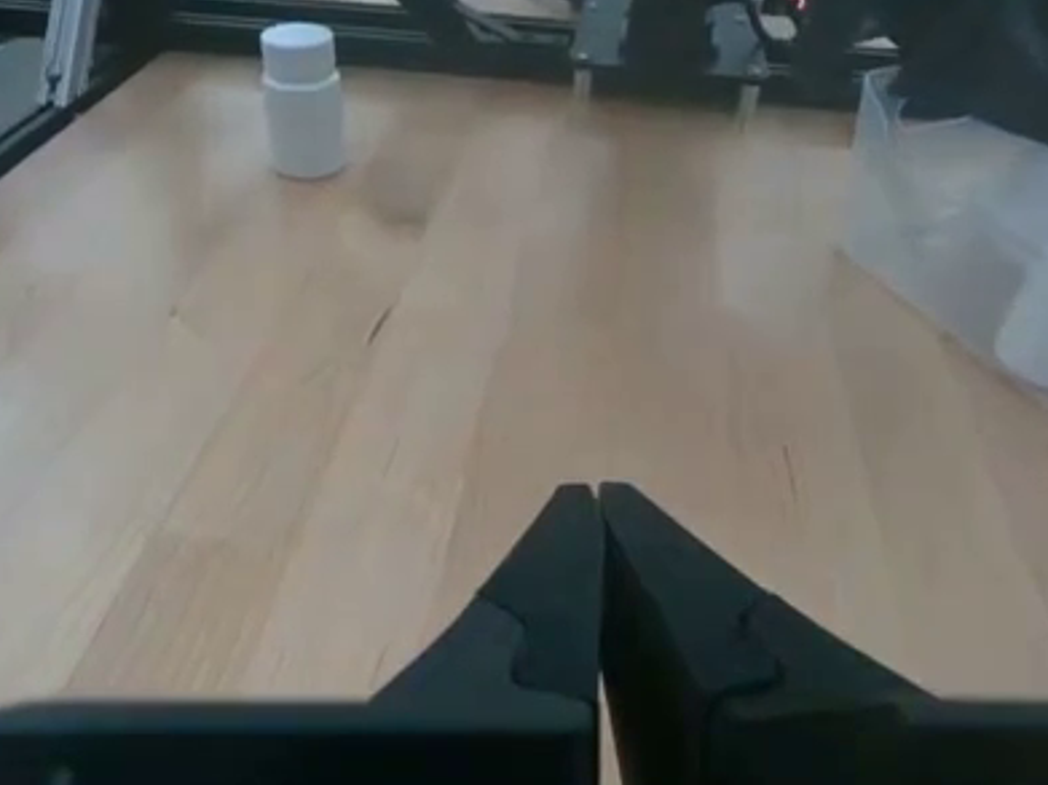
Set the gripper width for the bottle at pixel (301,76): how wide is it? Measure in meters.
0.038 m
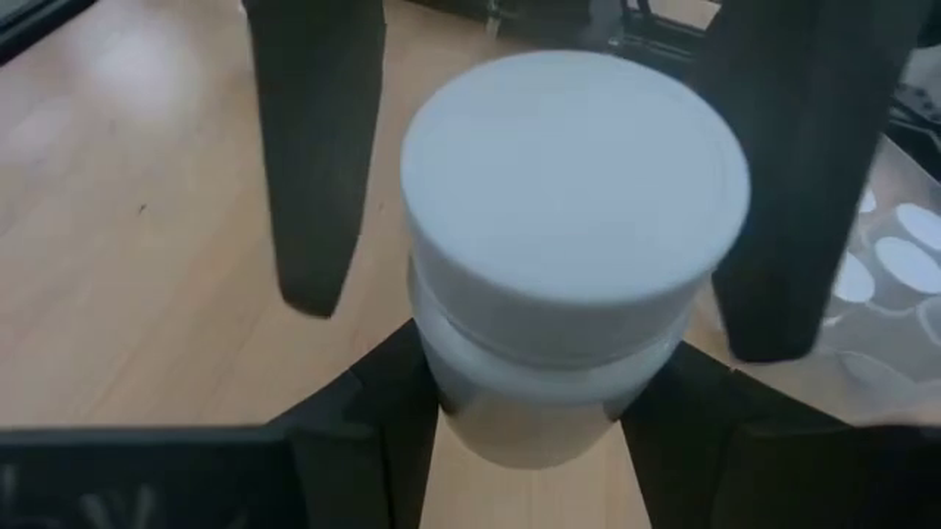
Set the gripper width for the white cap at pixel (577,169): how wide is it? Measure in meters.
0.035 m
